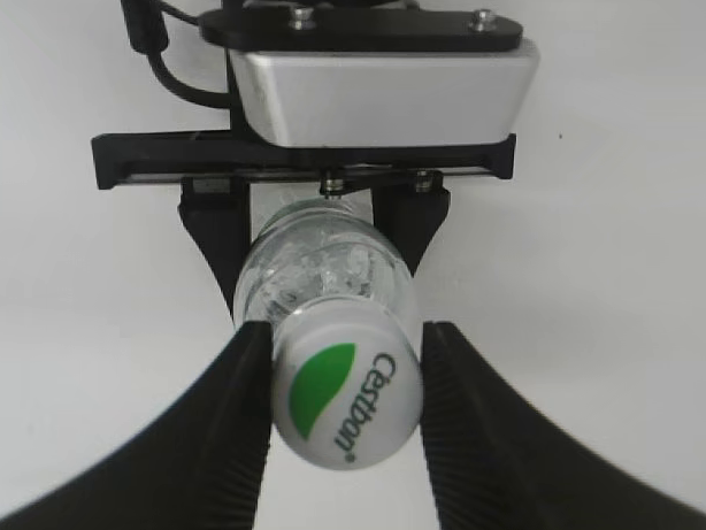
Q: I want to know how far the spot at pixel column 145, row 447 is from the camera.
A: 0.076 m
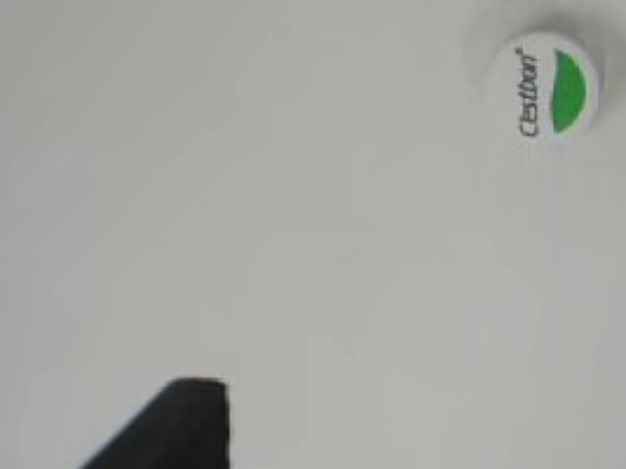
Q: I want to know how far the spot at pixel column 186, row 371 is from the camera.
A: 0.349 m
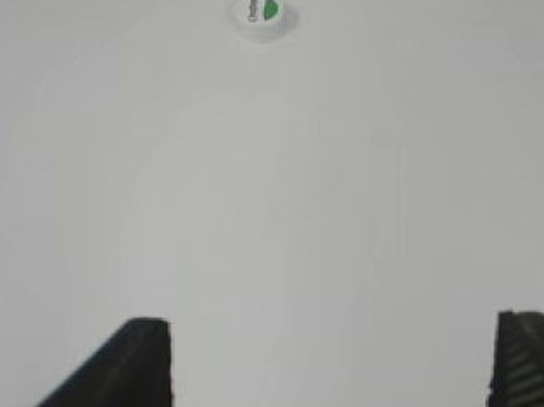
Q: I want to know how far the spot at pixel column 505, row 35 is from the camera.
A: 0.513 m
